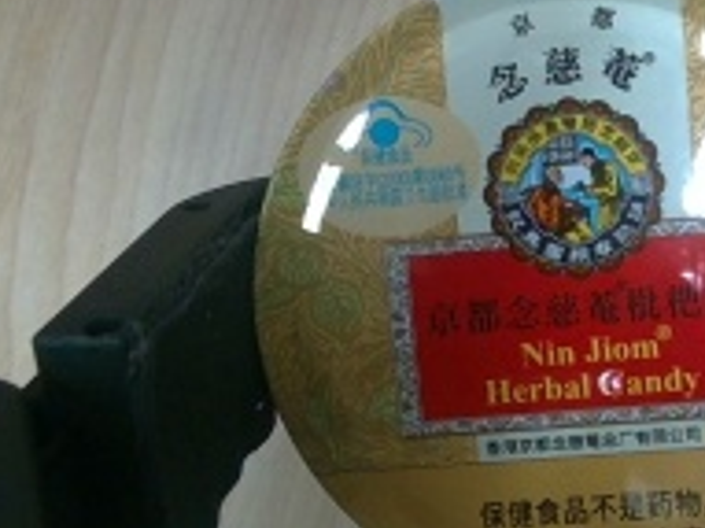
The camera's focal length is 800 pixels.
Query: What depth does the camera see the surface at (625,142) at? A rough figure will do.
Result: approx. 77mm
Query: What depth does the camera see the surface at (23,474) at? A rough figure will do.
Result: approx. 64mm
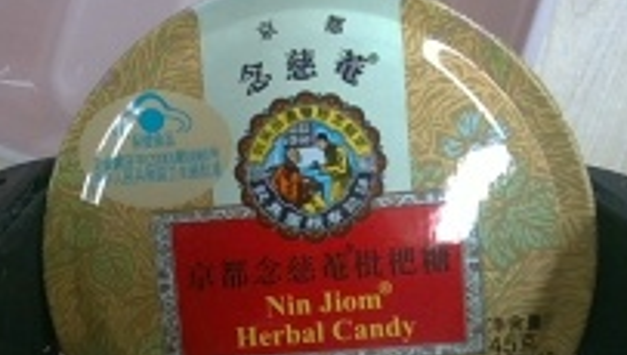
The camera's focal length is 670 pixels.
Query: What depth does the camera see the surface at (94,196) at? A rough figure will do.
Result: approx. 81mm
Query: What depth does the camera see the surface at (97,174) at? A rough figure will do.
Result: approx. 81mm
